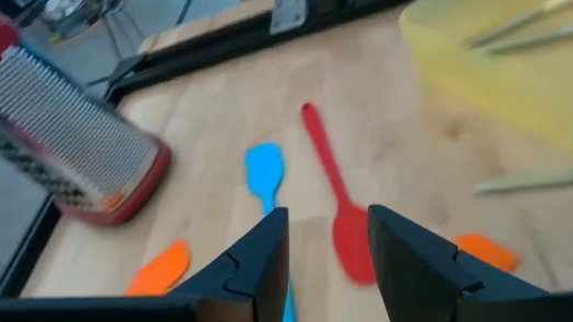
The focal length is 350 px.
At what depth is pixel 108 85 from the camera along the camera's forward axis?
0.579m

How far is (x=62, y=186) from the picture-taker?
1.149ft

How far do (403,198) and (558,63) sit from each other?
0.184 meters

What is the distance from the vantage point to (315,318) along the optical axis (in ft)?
0.829

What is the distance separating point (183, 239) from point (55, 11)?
433.4cm

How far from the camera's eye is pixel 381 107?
35.1 cm

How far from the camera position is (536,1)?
0.356 m

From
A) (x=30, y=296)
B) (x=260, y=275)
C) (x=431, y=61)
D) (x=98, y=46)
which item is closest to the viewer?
(x=260, y=275)

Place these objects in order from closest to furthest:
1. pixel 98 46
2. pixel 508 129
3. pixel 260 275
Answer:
pixel 260 275
pixel 508 129
pixel 98 46

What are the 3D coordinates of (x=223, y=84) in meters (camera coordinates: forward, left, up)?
(0.490, 0.088, 0.106)

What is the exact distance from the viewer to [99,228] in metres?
0.404

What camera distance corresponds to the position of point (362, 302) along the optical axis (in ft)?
0.808

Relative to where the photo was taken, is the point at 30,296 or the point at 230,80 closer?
the point at 30,296

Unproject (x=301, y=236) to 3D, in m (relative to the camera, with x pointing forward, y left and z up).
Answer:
(0.297, -0.013, -0.063)

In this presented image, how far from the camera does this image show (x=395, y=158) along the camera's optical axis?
30.7 centimetres

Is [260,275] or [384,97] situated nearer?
[260,275]

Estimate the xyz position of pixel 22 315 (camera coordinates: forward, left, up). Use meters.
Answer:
(0.036, 0.027, -0.016)

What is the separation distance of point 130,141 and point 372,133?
9.86 inches

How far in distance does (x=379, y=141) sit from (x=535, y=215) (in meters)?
0.135

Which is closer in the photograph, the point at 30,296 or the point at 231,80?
the point at 30,296

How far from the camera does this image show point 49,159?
323mm

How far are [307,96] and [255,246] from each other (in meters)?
0.341

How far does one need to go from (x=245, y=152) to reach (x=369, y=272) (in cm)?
19.0
